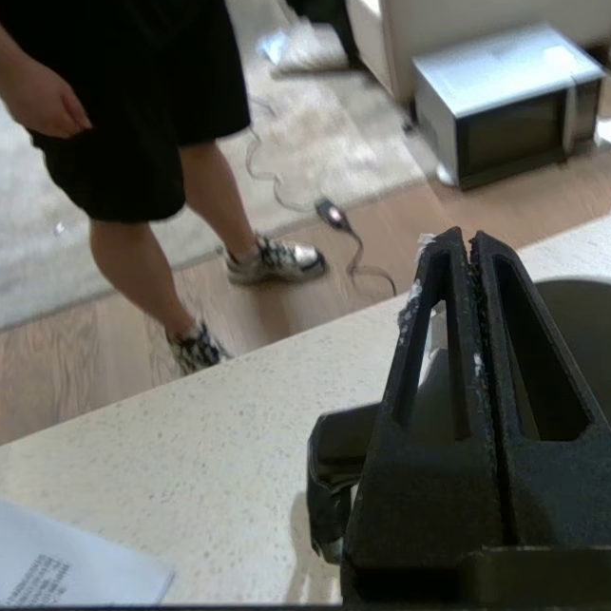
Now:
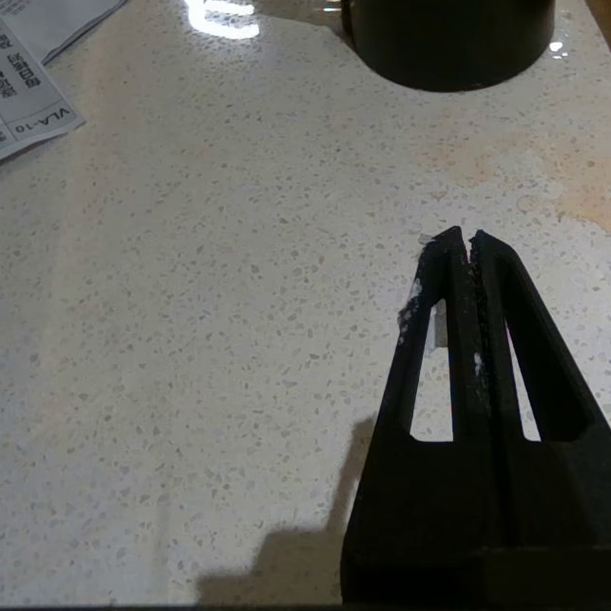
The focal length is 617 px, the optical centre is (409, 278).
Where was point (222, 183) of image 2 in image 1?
out of view
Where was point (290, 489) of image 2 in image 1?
out of view
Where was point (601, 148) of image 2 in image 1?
out of view
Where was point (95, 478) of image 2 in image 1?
out of view
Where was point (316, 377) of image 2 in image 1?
out of view
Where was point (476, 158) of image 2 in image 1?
out of view
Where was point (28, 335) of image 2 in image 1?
out of view
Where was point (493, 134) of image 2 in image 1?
out of view
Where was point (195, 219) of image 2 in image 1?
out of view
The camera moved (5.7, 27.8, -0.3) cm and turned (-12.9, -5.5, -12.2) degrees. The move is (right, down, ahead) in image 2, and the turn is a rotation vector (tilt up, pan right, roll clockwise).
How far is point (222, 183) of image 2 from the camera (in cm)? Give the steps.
Match in image 1: out of view, so can't triangulate
Estimated depth ≈ 35.8 cm
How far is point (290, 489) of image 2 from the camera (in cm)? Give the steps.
Match in image 1: out of view, so can't triangulate
Estimated depth ≈ 26.5 cm
